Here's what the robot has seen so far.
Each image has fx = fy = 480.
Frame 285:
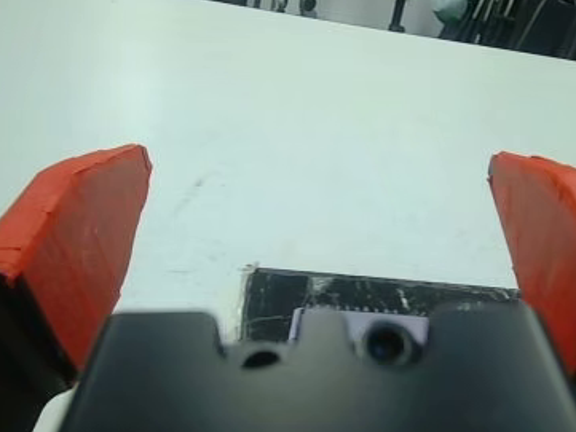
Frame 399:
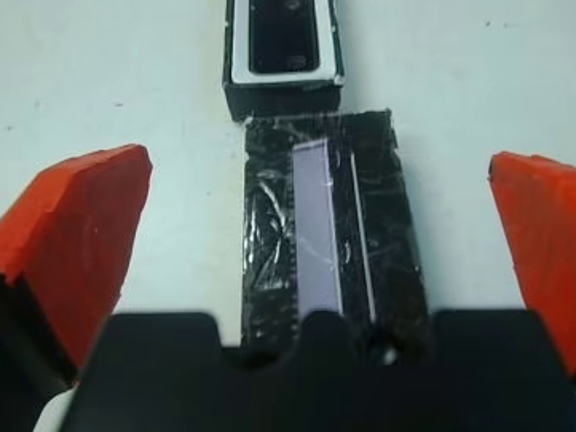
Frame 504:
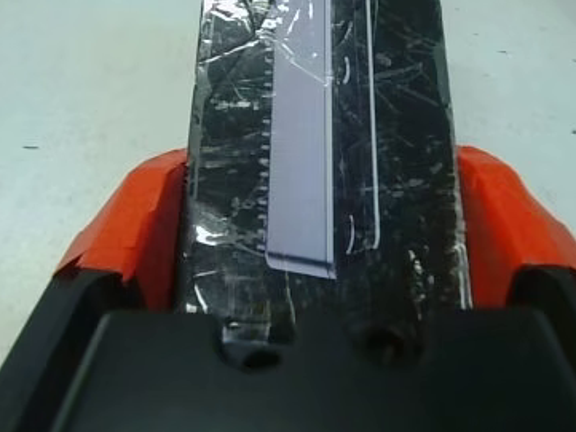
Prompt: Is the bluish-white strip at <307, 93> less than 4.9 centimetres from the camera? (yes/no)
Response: no

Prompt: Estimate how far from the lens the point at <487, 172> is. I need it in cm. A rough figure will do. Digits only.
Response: 10

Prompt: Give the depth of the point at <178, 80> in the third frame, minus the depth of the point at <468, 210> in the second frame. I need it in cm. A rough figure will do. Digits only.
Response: -2

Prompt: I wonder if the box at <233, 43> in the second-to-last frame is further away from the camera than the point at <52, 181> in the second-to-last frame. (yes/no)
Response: yes

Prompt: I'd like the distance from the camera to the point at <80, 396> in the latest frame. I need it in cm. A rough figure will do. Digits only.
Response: 5

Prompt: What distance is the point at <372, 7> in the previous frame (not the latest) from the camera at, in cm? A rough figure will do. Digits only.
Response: 24

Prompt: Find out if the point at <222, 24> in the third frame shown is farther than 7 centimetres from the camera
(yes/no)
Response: yes

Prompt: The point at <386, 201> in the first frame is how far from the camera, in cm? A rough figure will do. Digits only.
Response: 25

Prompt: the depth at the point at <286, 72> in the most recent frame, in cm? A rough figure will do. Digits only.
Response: 11

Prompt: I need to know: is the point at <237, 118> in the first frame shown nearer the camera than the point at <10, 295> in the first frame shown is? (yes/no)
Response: no

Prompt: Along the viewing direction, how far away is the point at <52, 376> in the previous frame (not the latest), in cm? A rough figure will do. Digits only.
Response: 9

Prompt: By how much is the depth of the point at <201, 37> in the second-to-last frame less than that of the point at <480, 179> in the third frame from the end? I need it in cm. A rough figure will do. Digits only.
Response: 5

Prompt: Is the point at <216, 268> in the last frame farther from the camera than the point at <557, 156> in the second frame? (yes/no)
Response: no

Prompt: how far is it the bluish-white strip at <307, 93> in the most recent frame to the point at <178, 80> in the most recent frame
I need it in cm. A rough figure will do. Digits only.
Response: 6

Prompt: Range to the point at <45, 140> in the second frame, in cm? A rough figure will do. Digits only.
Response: 21

